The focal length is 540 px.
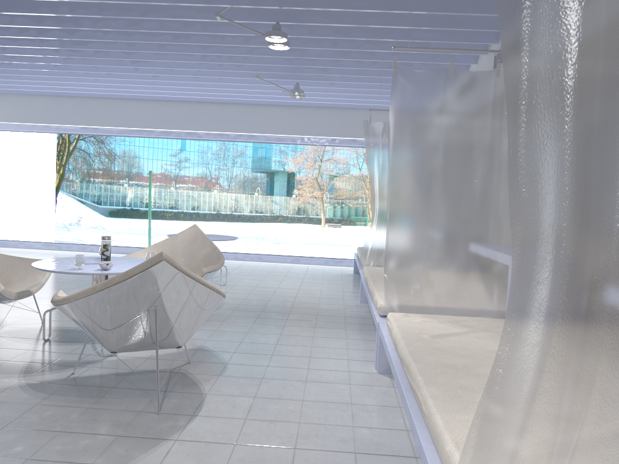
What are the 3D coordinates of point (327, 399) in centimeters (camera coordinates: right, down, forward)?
(9, 87, 280)

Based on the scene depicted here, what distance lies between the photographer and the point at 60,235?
10.3 meters

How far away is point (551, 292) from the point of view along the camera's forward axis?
1040mm

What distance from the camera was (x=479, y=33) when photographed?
461 cm

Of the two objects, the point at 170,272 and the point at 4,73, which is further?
the point at 4,73

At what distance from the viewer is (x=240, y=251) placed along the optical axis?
33.5ft

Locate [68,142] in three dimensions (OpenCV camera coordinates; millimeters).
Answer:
(-4609, -1713, 10232)

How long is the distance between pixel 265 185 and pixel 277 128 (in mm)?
2012

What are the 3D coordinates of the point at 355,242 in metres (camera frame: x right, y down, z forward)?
(0.86, 0.20, 10.08)

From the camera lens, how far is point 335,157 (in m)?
10.0

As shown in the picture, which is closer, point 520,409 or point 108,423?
point 520,409

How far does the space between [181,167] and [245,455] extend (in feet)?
28.1

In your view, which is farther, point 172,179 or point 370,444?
point 172,179

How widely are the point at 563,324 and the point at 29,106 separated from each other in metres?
9.12

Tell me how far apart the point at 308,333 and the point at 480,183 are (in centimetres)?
175

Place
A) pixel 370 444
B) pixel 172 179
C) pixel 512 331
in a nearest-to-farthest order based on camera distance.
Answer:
pixel 512 331 → pixel 370 444 → pixel 172 179

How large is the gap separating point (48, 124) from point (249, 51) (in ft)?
15.2

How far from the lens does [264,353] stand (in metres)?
3.57

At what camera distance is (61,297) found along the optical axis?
2637 millimetres

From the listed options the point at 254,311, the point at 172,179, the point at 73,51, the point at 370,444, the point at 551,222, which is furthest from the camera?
the point at 172,179

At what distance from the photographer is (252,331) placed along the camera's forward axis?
13.5 ft

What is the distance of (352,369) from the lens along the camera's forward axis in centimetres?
332

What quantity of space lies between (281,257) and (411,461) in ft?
21.0
